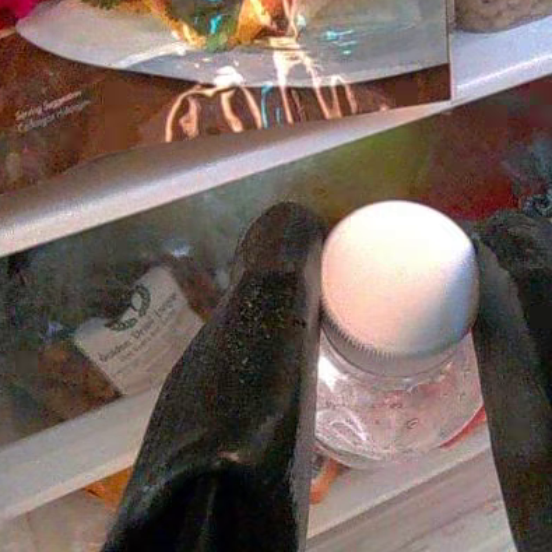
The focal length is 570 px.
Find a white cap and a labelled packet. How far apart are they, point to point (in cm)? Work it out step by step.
White cap: at (398, 280), depth ≈ 9.0 cm
Labelled packet: at (134, 329), depth ≈ 23.1 cm
Gap in the image plane ≈ 10.3 cm
Depth gap = 23.1 − 9.0 = 14.1 cm
Distance = √(gap in the image plane² + depth gap²) = √(10.3² + 14.1²) = 17.5 cm
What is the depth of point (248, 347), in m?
0.064
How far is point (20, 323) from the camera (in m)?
0.233
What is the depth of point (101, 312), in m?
0.235
